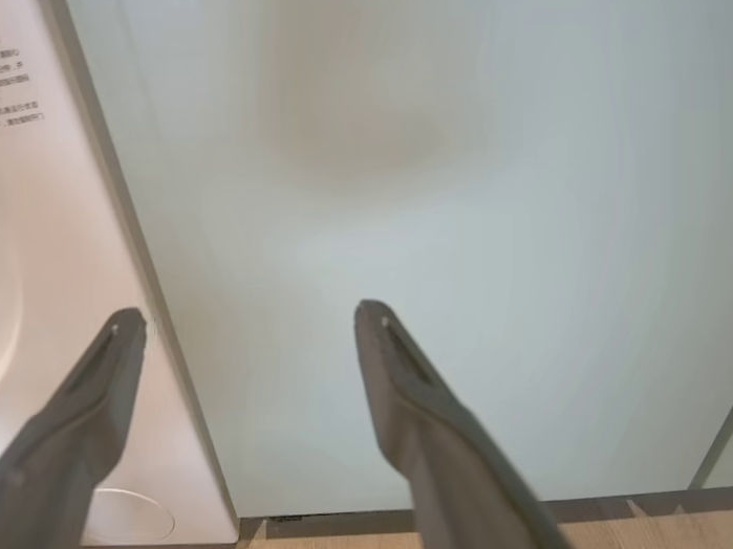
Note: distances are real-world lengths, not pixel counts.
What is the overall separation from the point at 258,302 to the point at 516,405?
226 millimetres

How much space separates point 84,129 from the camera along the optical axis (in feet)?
0.829

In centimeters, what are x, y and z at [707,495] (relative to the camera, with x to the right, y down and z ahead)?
(31.8, 20.9, 55.7)

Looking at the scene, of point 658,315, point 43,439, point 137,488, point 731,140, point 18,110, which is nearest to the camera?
point 43,439

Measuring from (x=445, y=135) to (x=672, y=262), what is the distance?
0.603 ft

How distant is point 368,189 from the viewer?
305 millimetres

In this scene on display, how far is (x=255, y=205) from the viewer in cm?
29.9

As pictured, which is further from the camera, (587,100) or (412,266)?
(412,266)

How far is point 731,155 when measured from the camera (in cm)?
33.3

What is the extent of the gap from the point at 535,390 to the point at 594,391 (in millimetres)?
46

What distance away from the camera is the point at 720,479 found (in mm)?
541

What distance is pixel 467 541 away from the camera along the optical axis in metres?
0.070

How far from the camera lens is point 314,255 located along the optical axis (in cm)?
32.6

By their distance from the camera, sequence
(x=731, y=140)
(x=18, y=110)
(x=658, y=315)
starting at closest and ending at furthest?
(x=18, y=110) < (x=731, y=140) < (x=658, y=315)

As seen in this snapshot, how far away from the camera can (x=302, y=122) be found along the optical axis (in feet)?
0.898

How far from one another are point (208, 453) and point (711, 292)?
1.298ft

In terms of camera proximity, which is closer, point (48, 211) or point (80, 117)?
point (80, 117)

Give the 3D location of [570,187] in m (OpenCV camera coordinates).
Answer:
(0.116, -0.051, 0.326)

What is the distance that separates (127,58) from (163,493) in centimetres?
39.8

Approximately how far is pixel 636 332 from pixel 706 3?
0.713 feet

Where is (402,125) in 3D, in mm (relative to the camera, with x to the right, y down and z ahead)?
(19, -80, 285)

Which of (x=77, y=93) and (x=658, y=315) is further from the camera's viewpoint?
(x=658, y=315)

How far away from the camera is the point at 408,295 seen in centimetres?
35.7
